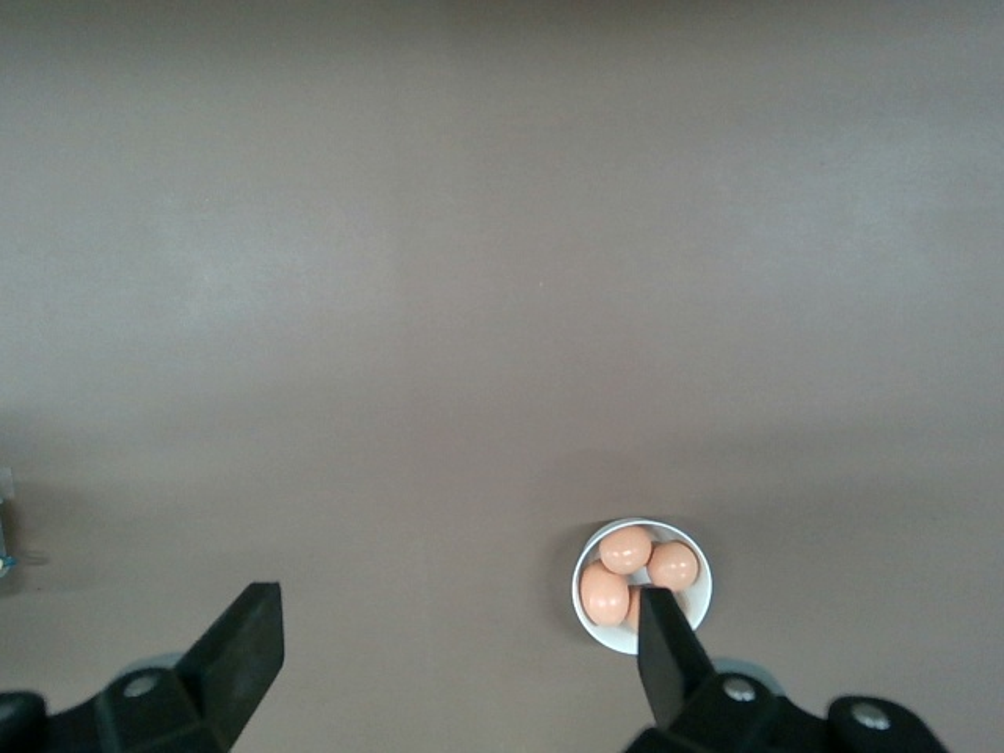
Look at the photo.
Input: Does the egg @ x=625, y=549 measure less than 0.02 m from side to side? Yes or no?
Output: No
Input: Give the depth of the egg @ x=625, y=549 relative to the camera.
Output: Looks like 0.506 m.
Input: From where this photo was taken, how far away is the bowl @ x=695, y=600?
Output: 0.517 m or so.
